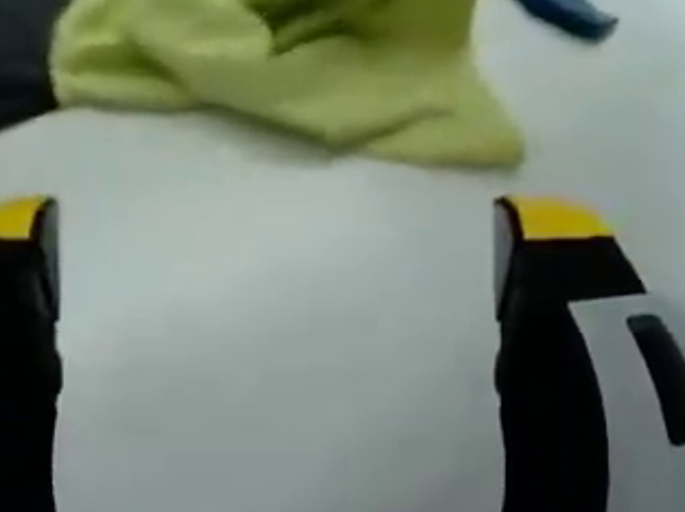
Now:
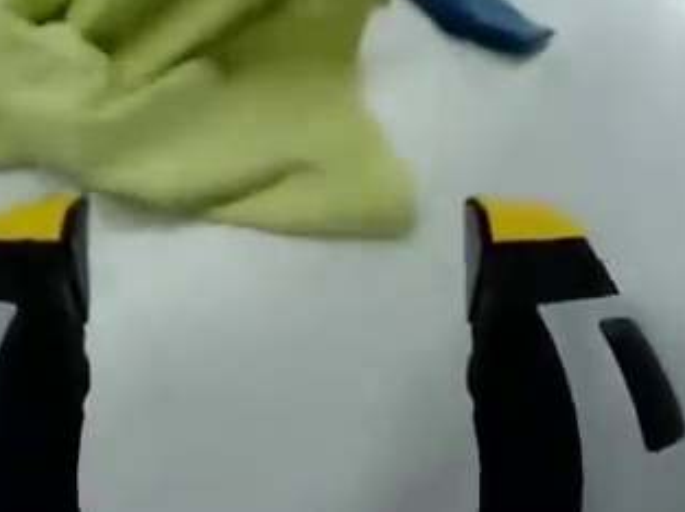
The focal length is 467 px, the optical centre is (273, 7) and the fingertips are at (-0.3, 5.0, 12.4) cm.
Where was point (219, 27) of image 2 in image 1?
out of view
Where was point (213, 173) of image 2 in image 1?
[363, 115]
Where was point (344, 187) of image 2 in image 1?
[464, 131]
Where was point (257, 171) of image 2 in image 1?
[395, 116]
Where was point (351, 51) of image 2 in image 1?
[463, 22]
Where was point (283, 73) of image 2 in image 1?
[407, 37]
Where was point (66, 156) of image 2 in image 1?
[239, 100]
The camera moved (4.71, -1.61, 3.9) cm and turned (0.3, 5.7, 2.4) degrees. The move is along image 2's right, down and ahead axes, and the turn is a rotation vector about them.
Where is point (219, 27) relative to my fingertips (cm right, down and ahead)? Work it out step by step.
In image 1: out of view, so can't triangulate
Depth ≈ 20.9 cm
Right of the camera = (x - centre x) · depth / focal length = (219 - 273) · 20.9 / 467 = -2.4 cm
Down from the camera = (y - centre y) · depth / focal length = (27 - 7) · 20.9 / 467 = 0.9 cm
From the fingertips = (right, down, depth) - fingertips = (-2.4, 0.9, 20.9) - (-0.3, 5.0, 12.4) = (-2.1, -4.1, 8.5) cm
Would closing now pinch that exact spot? no
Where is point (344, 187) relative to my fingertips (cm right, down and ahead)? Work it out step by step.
In image 1: (464, 131)
Lens distortion: too large to triangulate
Depth ≈ 18.6 cm
Right of the camera ≈ 3.0 cm
Down from the camera ≈ 7.6 cm
From the fingertips = (right, down, depth) - fingertips = (3.0, 7.6, 18.6) - (-0.3, 5.0, 12.4) = (3.3, 2.6, 6.2) cm
Would closing now pinch that exact spot? no
